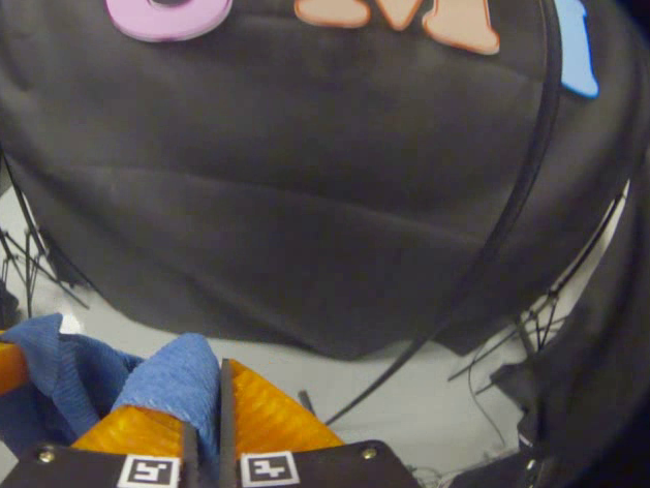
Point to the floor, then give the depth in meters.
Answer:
(430, 413), 1.005 meters

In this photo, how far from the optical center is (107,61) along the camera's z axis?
1.334 feet

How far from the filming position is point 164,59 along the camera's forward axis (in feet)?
1.397

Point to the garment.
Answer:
[73,372]

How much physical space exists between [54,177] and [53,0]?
1.524ft

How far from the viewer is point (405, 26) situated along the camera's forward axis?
16.13 inches

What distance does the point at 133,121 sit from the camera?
487 millimetres

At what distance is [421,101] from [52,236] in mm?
928

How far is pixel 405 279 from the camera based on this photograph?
28.65 inches

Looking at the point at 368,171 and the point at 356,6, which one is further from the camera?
the point at 368,171

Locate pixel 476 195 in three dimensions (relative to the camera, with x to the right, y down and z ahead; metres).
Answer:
(0.304, -0.096, 0.589)

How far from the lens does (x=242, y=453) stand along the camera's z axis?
0.072 metres

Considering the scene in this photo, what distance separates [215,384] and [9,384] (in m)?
0.095

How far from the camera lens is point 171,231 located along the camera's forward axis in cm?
63.1

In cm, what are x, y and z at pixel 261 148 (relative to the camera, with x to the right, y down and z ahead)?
(-10.1, -18.5, 53.5)

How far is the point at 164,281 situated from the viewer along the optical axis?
74.4 centimetres

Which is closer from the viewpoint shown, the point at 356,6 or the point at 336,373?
the point at 356,6

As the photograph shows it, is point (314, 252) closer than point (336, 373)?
Yes

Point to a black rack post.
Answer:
(518, 183)

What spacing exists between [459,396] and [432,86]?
117.0cm
